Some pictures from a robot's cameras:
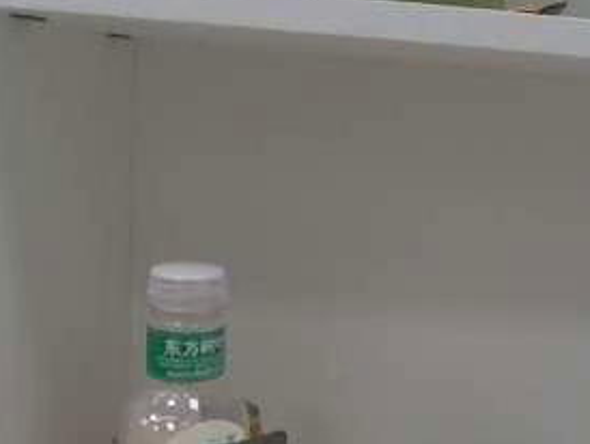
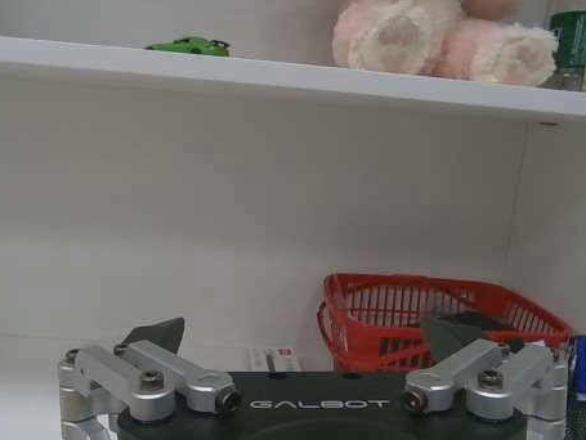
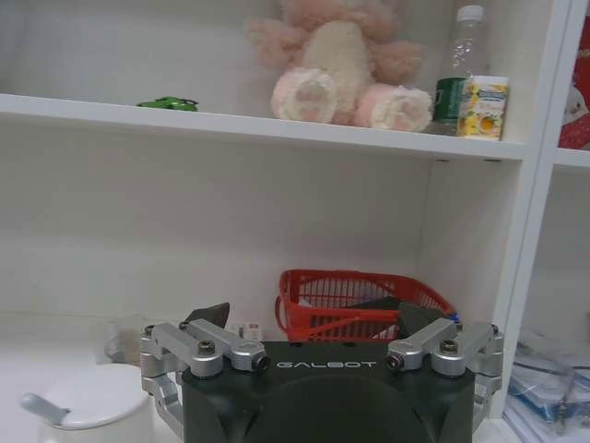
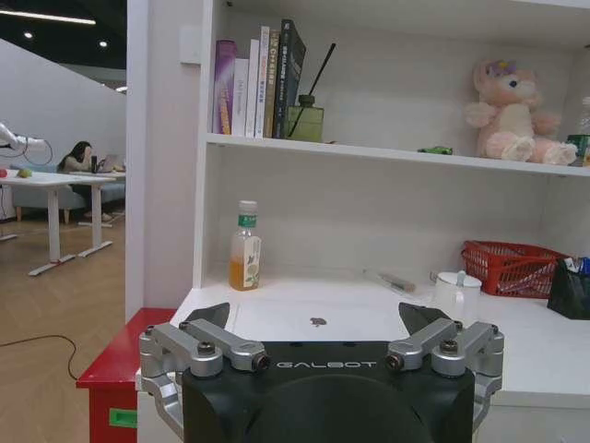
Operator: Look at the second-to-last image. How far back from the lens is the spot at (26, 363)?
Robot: 0.503 m
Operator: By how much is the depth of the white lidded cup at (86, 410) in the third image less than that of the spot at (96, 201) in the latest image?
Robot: 3.290 m
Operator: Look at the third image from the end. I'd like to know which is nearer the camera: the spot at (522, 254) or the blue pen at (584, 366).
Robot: the blue pen at (584, 366)
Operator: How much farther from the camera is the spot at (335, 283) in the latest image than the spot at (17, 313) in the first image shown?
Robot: 0.459 m
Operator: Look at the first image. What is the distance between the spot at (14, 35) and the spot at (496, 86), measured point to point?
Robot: 0.332 m
